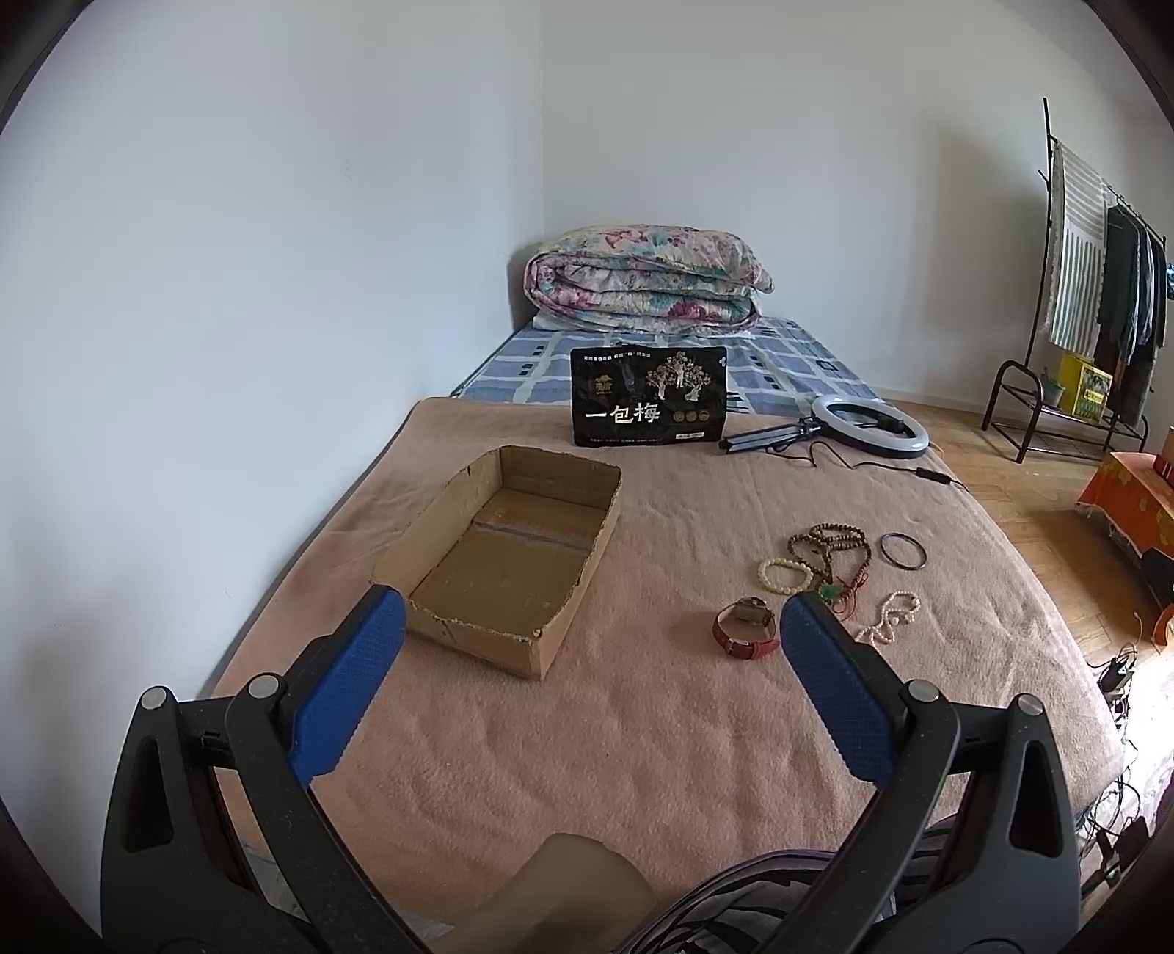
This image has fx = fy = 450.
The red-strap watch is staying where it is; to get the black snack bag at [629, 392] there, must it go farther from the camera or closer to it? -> closer
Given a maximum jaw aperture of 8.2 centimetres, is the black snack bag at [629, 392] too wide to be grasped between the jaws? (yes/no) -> yes
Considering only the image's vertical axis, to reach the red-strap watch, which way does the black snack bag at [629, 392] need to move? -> down
